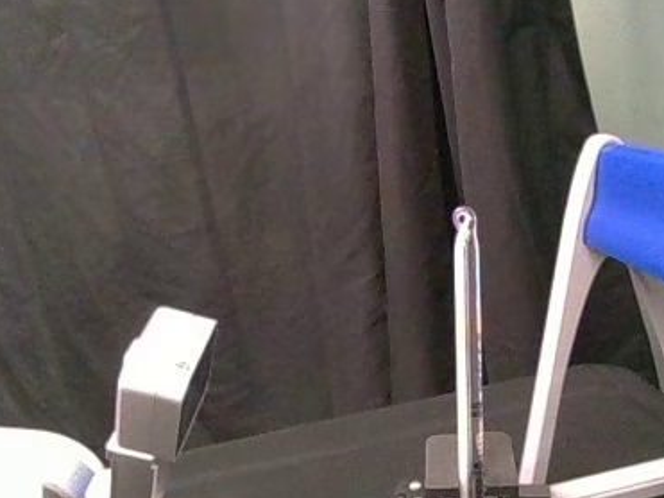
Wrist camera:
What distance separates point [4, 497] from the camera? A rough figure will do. The depth is 36 centimeters.
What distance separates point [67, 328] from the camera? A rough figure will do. The depth is 139 centimeters.
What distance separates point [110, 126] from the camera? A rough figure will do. The depth is 126 centimeters.
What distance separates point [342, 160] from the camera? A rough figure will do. The depth is 110 centimeters.
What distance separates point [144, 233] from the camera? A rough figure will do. The depth is 129 centimeters.
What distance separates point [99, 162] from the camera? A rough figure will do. The depth is 129 centimeters.
